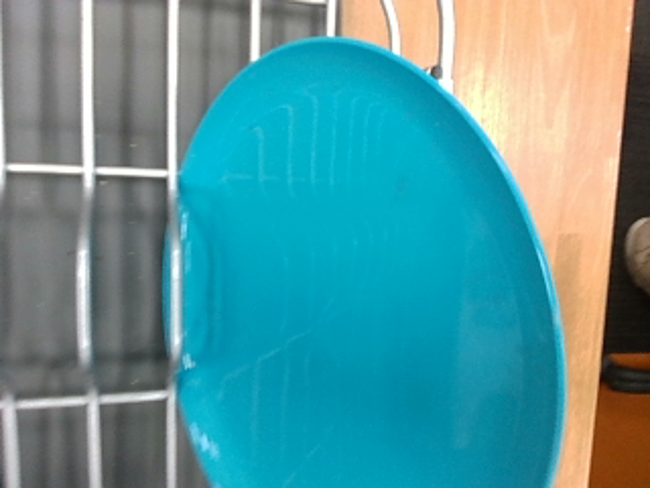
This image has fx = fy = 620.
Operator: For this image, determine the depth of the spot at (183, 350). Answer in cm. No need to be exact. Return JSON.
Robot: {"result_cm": 25}
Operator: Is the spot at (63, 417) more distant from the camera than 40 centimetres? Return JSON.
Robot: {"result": false}
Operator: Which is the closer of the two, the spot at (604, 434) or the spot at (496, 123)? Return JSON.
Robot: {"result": "spot at (496, 123)"}
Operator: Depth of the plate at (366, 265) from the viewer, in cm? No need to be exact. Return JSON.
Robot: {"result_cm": 18}
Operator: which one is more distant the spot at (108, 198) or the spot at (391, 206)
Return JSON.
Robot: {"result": "spot at (108, 198)"}
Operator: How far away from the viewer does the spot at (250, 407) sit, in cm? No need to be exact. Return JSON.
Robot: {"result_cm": 23}
